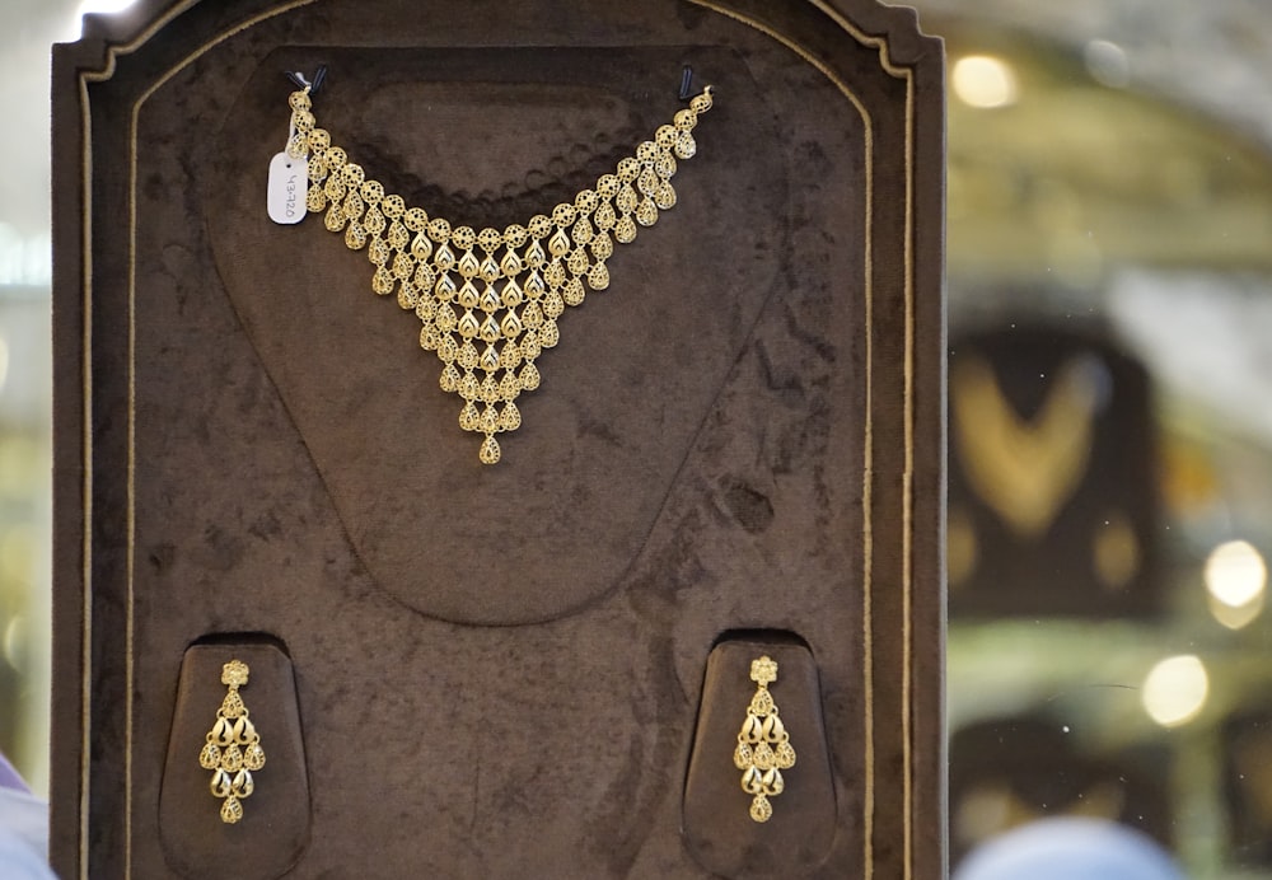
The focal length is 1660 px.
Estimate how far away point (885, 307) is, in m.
0.638
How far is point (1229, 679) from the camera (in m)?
0.785
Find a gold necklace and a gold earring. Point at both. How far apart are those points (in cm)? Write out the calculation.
Gold necklace: at (497, 257), depth: about 65.4 cm
Gold earring: at (763, 744), depth: about 62.7 cm
Offset across the image: about 21.4 cm
Depth offset = 65.4 - 62.7 = 2.7 cm
Straight-line distance = sqrt(offset across the image^2 + depth offset^2) = sqrt(21.4^2 + 2.7^2) = 21.6 cm
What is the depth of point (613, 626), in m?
0.649
